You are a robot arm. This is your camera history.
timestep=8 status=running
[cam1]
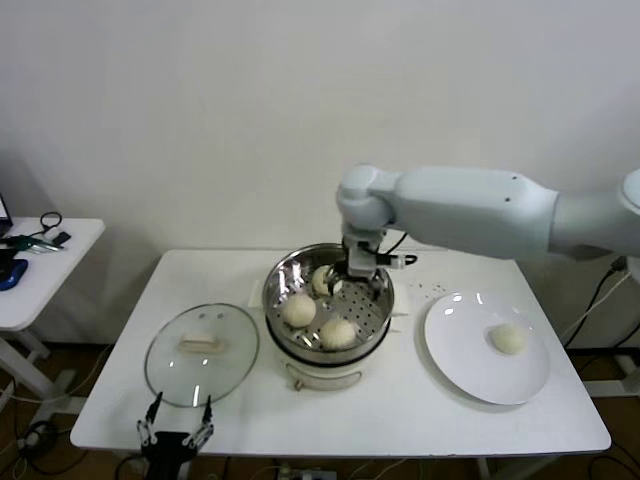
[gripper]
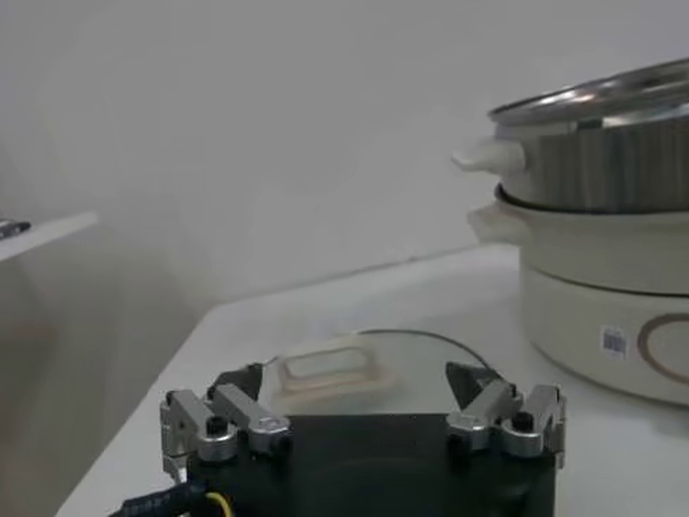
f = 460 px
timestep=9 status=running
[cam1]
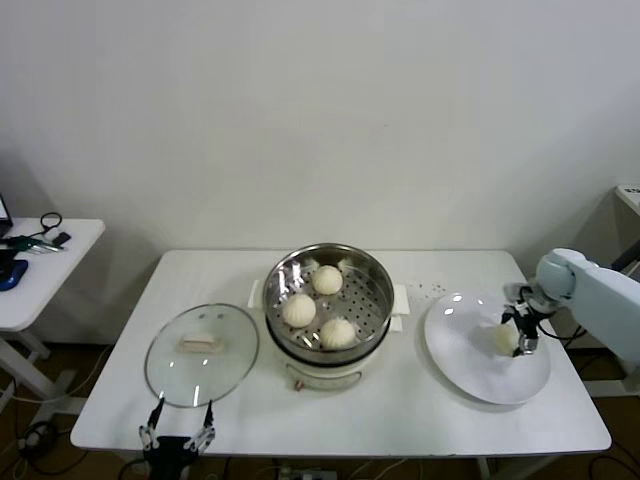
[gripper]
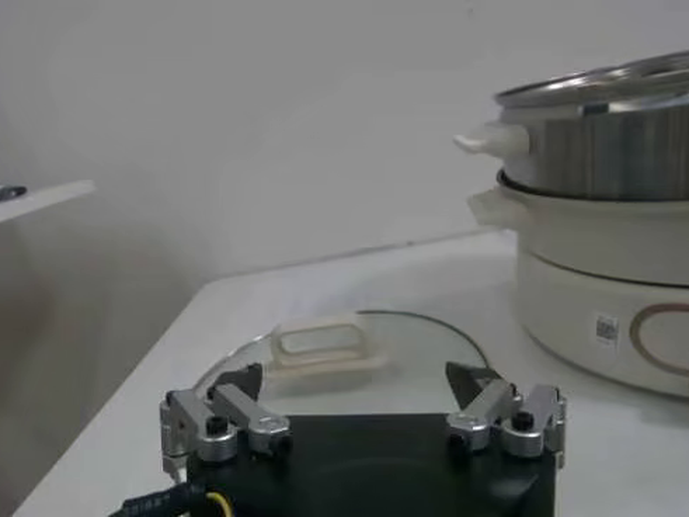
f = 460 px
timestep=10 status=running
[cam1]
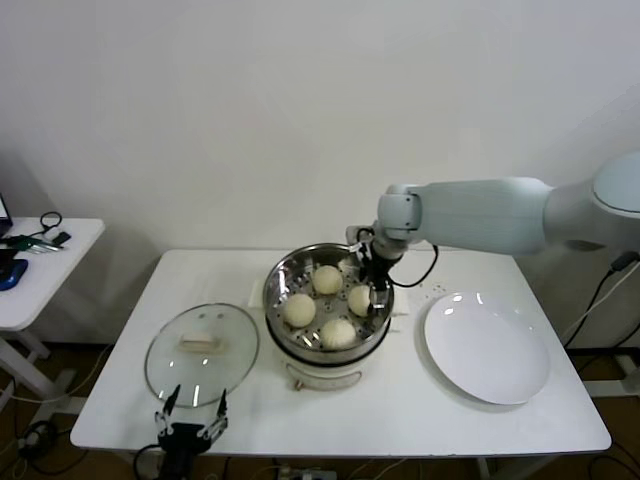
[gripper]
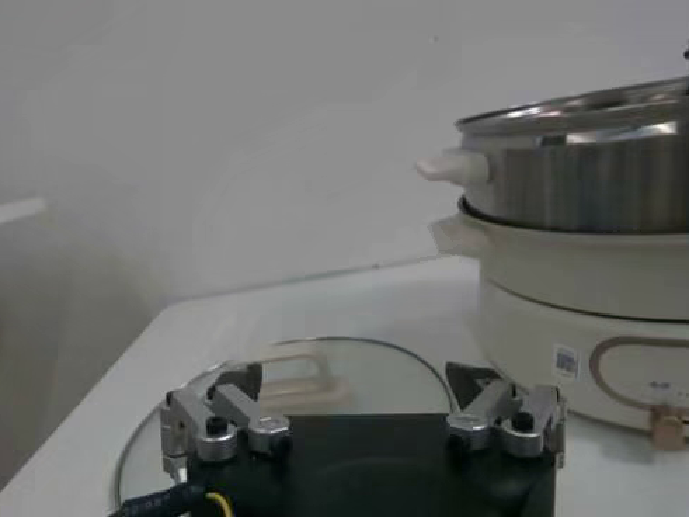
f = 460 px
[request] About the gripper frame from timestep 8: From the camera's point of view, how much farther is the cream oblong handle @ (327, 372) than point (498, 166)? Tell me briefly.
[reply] 57mm, approximately.
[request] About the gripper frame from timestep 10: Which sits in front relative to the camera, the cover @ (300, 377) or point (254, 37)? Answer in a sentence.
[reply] The cover @ (300, 377) sits closer.
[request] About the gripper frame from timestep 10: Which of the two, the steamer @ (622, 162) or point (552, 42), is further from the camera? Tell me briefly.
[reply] Probably point (552, 42).
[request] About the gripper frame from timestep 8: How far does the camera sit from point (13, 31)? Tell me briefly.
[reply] Roughly 690mm.
